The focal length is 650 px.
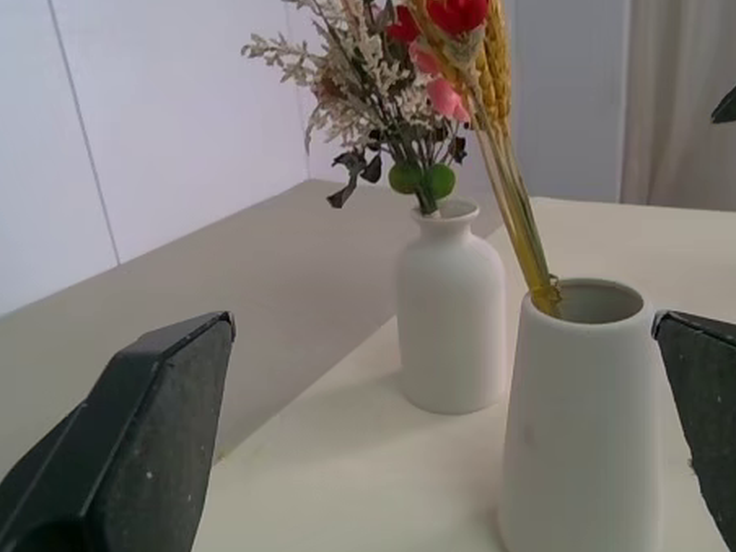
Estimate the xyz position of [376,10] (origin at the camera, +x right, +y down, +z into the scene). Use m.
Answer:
(0.005, -0.157, 0.380)

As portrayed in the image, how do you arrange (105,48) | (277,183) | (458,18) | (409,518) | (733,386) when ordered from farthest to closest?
(277,183)
(105,48)
(409,518)
(458,18)
(733,386)

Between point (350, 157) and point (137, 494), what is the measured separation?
370 mm

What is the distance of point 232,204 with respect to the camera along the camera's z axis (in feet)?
3.037

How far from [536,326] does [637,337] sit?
4.1 cm

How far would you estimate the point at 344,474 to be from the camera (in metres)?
0.391

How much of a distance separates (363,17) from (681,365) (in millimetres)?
329

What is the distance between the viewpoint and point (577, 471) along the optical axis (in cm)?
27.6

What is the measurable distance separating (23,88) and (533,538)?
64.1 centimetres

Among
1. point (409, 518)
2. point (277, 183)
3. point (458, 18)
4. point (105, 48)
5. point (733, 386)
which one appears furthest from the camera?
point (277, 183)

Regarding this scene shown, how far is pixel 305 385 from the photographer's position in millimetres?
490

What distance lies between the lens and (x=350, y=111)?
1.328 feet

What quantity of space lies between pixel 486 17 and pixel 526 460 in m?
0.193

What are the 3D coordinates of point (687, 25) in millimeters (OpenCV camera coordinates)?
(645, -506, 1276)

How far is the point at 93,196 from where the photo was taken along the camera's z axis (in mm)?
737

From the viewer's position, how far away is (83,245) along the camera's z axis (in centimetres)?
73.4

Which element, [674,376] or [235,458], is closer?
[674,376]

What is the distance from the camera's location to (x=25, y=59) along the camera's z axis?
655 millimetres

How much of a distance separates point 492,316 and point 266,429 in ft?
0.570

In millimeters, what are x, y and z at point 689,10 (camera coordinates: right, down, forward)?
(643, -532, 1266)

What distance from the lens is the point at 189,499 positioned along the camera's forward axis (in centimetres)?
8.2

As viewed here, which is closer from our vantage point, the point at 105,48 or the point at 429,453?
the point at 429,453
